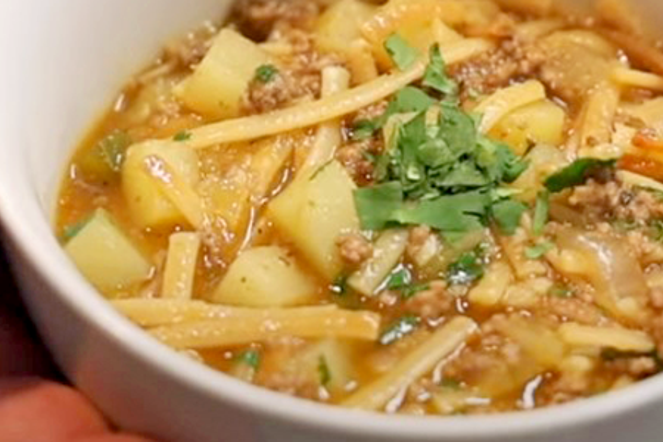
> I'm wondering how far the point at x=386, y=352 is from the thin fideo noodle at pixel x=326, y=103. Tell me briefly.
Estimated: 5.2 cm.
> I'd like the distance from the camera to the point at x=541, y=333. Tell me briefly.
40.3 cm from the camera.
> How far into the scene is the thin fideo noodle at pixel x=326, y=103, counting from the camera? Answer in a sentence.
The thin fideo noodle at pixel x=326, y=103 sits about 43.9 cm away.
